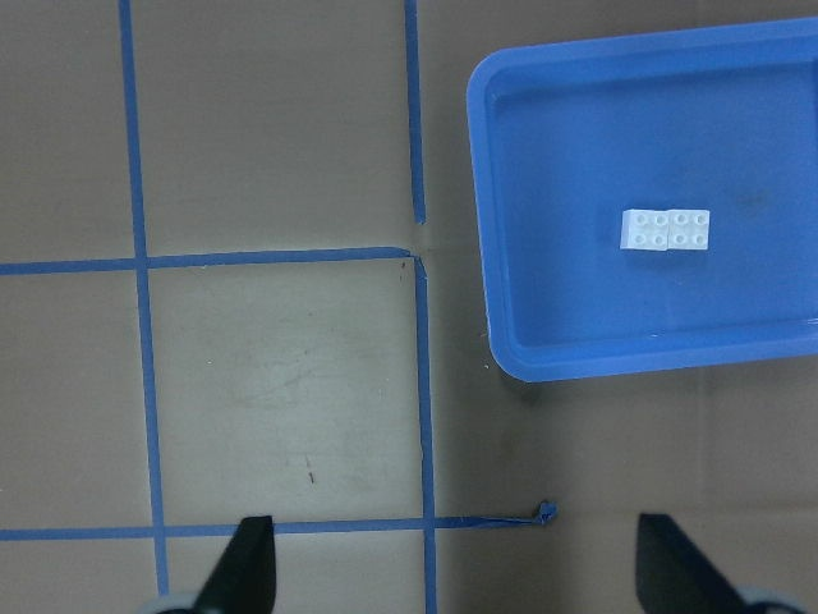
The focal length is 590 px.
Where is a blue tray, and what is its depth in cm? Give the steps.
Position in the image: (589, 131)
Opposite edges: (639, 36), (672, 367)
Size in the image = √((672 − 639)² + (367 − 36)²) = 333 px
Actual size ≈ 26.5 cm
Distance = focal length × actual size ÷ size in the image = 590 × 26.5 ÷ 333 = 47.0 cm
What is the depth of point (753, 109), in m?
0.495
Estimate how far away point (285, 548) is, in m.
0.531
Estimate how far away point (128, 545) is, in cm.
53.3
